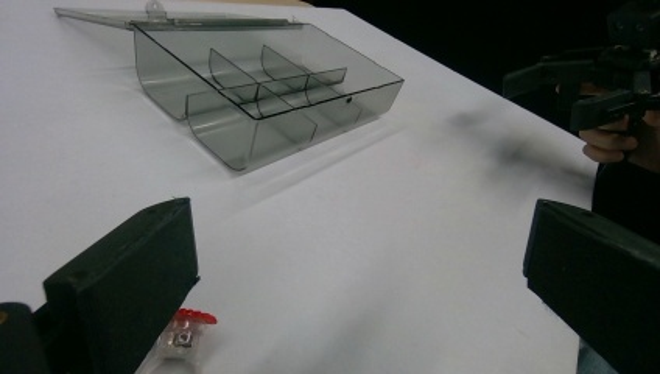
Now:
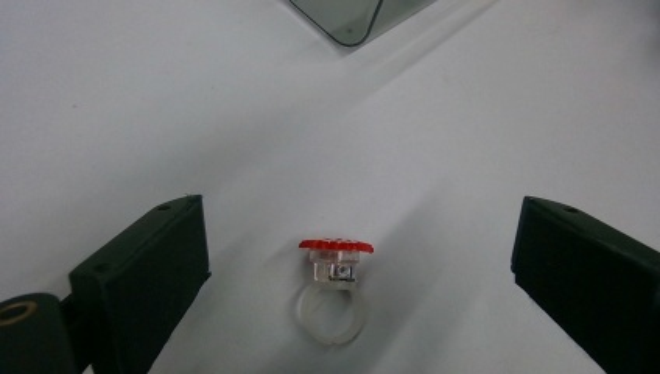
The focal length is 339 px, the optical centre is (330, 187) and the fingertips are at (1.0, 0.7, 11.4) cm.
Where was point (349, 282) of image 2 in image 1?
[186, 348]
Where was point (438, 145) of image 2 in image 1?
[306, 245]
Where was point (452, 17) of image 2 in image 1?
[331, 154]
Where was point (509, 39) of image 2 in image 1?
[378, 171]
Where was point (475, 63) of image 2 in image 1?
[347, 186]
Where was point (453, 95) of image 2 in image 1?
[325, 209]
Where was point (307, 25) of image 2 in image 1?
[208, 155]
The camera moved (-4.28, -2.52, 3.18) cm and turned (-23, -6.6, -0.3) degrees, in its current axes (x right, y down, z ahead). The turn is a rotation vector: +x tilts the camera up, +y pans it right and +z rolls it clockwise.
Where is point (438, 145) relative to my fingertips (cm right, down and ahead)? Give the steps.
Match in image 1: (306, 245)
Lens distortion: small
Without the rotation = (306, 245) rotated by (23, 6.6, 0.3) degrees = (346, 107)
Parallax in x = 346 − 438 = -92 px
Pixels from centre = 346 − 330 = 16 px
Depth = (focal length × move right − pixels from centre × move ahead) / parallax = (339 × (-4.28) − 16 × 3.18) / (-92) = (-1450.92 − 50.88) / (-92) = -1501.8 / (-92) = 16.3 cm
Right of the camera = (x − centre x) × depth / focal length = (438 − 330) × 16.3 / 339 = 5.2 cm
Down from the camera = (y − centre y) × depth / focal length = (145 − 187) × 16.3 / 339 = -2.0 cm
From the fingertips = (right, down, depth) − fingertips = (5.2, -2.0, 16.3) − (1.0, 0.7, 11.4) = (4.2, -2.7, 4.9) cm
Would the fingertips close on that exact spot? no
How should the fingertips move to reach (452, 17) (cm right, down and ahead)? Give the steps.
Match in image 1: (331, 154)
Lens distortion: small
Without the rotation = (331, 154) rotated by (23, 6.6, 0.3) degrees = (374, 2)
Parallax in x = 374 − 452 = -78 px
Pixels from centre = 374 − 330 = 44 px
Depth = (focal length × move right − pixels from centre × move ahead) / parallax = (339 × (-4.28) − 44 × 3.18) / (-78) = (-1450.92 − 139.92) / (-78) = -1590.84 / (-78) = 20.4 cm
Right of the camera = (x − centre x) × depth / focal length = (452 − 330) × 20.4 / 339 = 7.3 cm
Down from the camera = (y − centre y) × depth / focal length = (17 − 187) × 20.4 / 339 = -10.2 cm
From the fingertips = (right, down, depth) − fingertips = (7.3, -10.2, 20.4) − (1.0, 0.7, 11.4) = (6.3, -10.9, 9.0) cm
Would the fingertips close on that exact spot? no
